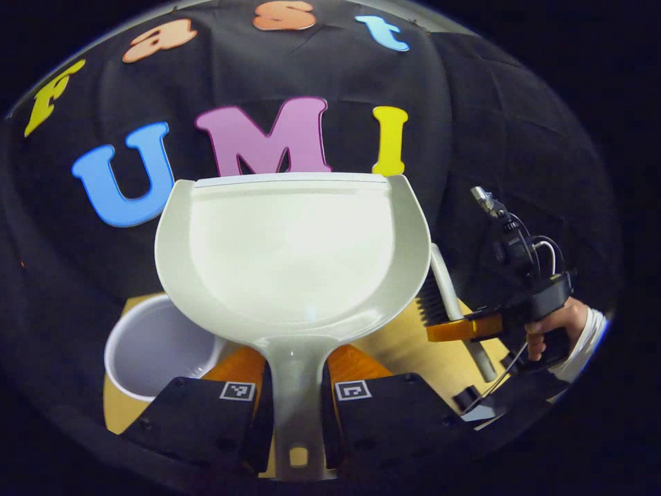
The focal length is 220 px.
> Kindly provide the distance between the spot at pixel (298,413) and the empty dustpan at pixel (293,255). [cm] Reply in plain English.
distance from the spot at pixel (298,413) to the empty dustpan at pixel (293,255) is roughly 10.6 cm
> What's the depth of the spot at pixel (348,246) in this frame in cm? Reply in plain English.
The camera's distance to the spot at pixel (348,246) comes out to 14.8 cm.
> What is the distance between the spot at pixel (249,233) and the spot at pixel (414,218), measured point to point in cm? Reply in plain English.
In the real scene, the spot at pixel (249,233) and the spot at pixel (414,218) are separated by 11.3 cm, point to point.
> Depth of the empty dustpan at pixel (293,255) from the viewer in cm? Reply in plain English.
The empty dustpan at pixel (293,255) appears at a camera distance of 14.0 cm.
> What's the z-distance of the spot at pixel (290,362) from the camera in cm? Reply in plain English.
From the viewpoint of this photo, the spot at pixel (290,362) is 9.2 cm away.
